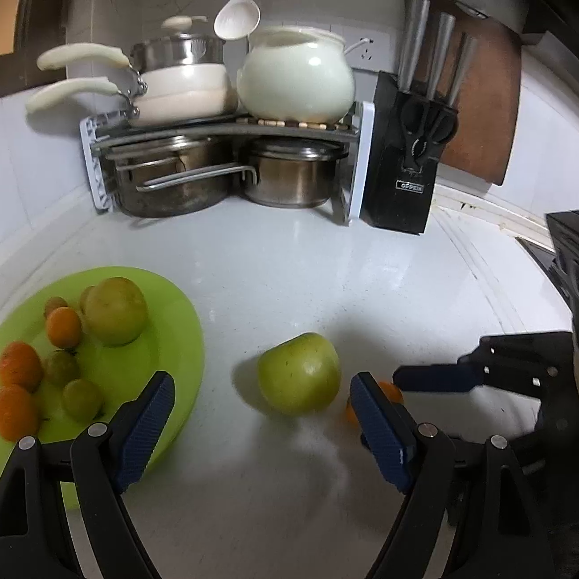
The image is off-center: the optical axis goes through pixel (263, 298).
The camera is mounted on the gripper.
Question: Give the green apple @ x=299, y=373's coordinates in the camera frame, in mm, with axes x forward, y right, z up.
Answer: (135, 19, -36)

